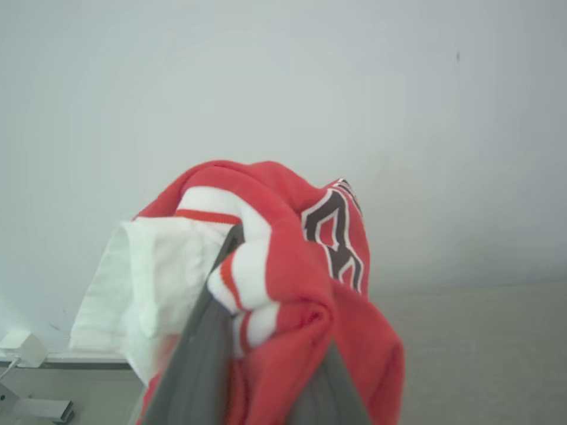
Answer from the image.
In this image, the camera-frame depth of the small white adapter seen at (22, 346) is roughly 60 centimetres.
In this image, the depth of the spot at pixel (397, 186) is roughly 41 centimetres.
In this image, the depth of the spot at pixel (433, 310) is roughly 34 centimetres.
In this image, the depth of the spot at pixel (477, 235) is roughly 44 centimetres.
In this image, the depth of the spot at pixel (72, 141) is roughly 39 centimetres.
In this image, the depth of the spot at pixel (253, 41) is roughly 34 centimetres.
